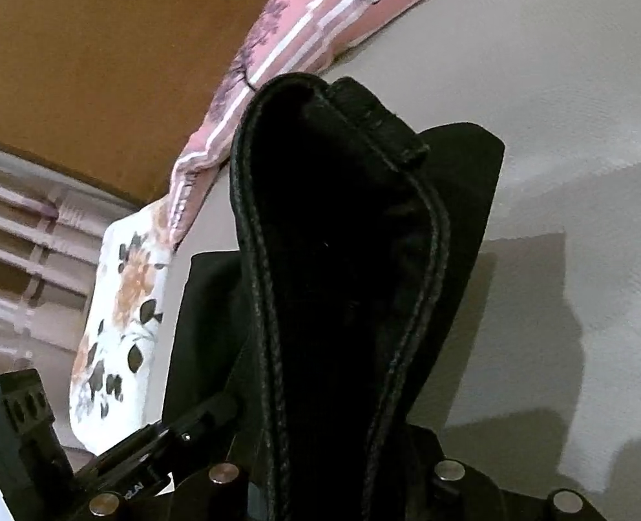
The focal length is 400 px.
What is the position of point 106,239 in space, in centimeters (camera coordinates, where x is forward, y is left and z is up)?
(98.9, 58.9, 6.8)

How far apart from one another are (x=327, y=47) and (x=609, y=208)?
1.154ft

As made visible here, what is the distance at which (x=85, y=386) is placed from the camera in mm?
801

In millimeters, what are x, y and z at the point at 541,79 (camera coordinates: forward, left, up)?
(193, -129, 110)

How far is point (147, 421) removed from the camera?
0.62 meters

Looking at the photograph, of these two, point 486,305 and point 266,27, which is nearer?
point 486,305

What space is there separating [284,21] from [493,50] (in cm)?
25.8

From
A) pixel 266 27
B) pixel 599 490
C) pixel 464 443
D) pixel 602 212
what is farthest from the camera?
pixel 266 27

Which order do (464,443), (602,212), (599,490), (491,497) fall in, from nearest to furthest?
(491,497), (599,490), (602,212), (464,443)

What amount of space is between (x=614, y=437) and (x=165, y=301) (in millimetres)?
734

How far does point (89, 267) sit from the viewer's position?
107.5 centimetres

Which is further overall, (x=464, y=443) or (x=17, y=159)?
(x=17, y=159)

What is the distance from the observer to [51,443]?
0.638ft

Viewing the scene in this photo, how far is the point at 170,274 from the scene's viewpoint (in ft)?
2.47

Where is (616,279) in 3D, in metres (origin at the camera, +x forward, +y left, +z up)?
(0.133, -0.123, -0.005)

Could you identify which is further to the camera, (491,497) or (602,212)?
(602,212)

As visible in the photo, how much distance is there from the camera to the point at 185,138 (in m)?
0.89

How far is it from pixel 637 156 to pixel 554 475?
14.7 centimetres

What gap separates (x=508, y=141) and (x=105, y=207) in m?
1.21

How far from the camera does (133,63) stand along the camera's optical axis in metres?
0.66

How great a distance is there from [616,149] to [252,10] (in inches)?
23.32

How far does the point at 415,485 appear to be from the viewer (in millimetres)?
73

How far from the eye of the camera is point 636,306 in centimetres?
12.3
